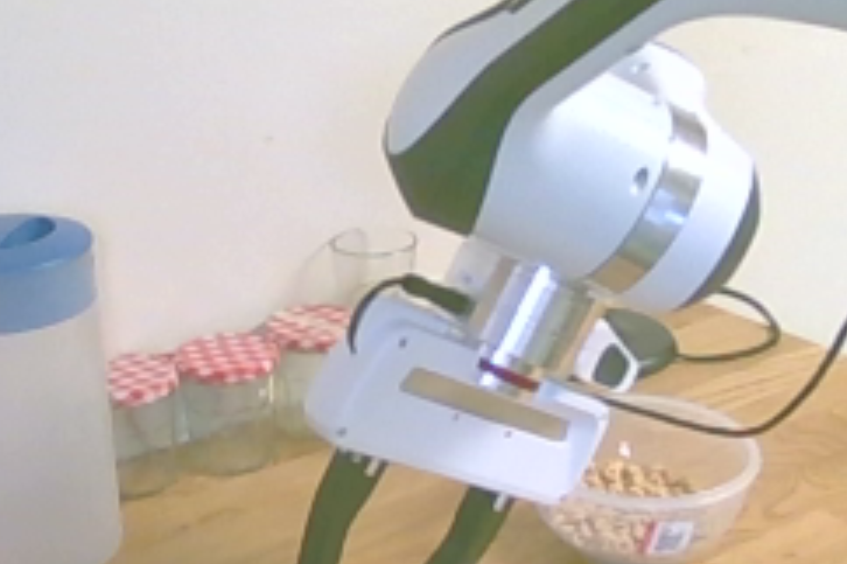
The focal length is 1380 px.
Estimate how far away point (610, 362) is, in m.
0.78
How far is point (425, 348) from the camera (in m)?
0.73
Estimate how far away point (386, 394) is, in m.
0.73
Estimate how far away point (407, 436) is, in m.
0.74
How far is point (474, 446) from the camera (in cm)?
77.3
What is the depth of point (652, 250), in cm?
63.4
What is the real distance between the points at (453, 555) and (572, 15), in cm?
36.7
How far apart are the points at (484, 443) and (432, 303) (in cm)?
9.3
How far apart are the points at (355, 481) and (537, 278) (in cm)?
14.5
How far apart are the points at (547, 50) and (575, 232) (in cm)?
10.2
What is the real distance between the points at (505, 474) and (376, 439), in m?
0.10
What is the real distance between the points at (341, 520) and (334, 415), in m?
0.07
